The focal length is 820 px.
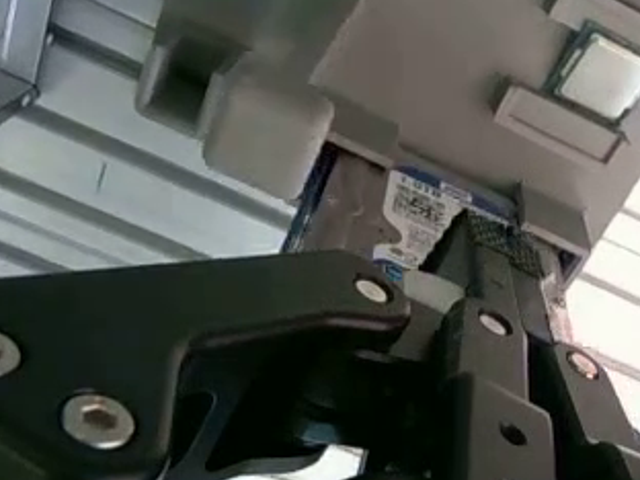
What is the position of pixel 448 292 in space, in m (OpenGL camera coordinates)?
(0.022, -0.009, -0.139)

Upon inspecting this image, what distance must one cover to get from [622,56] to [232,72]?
6.88 inches

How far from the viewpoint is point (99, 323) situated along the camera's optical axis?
89mm

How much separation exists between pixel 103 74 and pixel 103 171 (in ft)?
0.154

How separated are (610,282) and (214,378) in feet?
1.084

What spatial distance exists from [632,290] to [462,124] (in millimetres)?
124

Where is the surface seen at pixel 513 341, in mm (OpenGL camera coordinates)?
(30, -16, -121)

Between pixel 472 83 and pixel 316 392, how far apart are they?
0.260 m

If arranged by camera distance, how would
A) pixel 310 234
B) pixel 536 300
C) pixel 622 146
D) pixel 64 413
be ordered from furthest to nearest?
pixel 622 146 > pixel 310 234 > pixel 536 300 > pixel 64 413

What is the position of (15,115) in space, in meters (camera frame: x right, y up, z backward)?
(-0.138, 0.056, -0.399)

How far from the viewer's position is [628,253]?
380mm

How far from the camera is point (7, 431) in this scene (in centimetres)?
7.1

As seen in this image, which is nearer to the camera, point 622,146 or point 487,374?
point 487,374

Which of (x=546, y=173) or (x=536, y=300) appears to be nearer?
(x=536, y=300)

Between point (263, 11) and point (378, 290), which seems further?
point (263, 11)

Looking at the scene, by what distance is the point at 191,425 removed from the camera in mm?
99

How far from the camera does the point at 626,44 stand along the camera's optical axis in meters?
0.319

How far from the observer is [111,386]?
0.081 meters

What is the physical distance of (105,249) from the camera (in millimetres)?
426

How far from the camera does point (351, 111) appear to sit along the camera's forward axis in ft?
1.172

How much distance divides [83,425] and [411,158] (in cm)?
29.3

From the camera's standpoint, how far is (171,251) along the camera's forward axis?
421 mm

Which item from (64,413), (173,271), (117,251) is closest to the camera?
(64,413)
